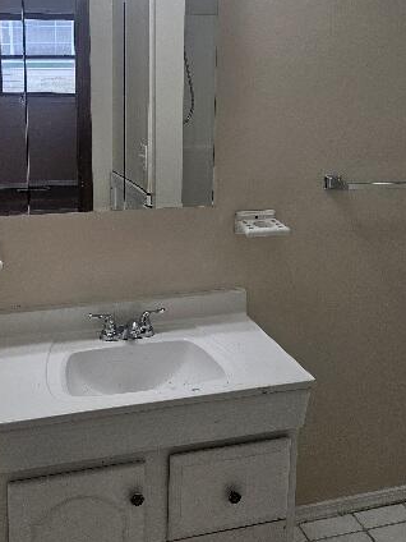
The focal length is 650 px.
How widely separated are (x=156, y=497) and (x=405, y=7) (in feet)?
5.15

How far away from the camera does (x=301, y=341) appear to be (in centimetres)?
215

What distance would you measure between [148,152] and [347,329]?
904 millimetres

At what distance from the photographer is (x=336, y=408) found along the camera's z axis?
2264 mm

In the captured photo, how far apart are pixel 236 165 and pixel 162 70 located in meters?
0.36

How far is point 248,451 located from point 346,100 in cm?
105

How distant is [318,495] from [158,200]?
120 centimetres

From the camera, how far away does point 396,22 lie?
1925 millimetres

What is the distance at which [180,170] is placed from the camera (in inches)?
73.2

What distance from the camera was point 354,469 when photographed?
2.38 m

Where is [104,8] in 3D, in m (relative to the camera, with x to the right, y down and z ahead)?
(-0.27, -0.70, 1.65)

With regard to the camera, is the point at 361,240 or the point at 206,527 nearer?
the point at 206,527

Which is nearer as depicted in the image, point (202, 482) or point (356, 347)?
point (202, 482)

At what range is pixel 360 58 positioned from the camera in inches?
75.7

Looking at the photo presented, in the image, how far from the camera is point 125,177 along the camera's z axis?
5.95 feet

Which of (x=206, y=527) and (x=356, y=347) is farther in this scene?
(x=356, y=347)

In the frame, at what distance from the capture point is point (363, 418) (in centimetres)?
232

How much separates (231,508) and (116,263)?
27.8 inches

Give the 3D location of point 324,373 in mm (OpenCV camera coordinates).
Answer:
(401, 330, 2210)

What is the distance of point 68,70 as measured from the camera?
1.67 m

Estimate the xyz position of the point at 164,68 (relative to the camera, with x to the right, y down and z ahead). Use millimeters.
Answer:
(-110, -572, 1765)
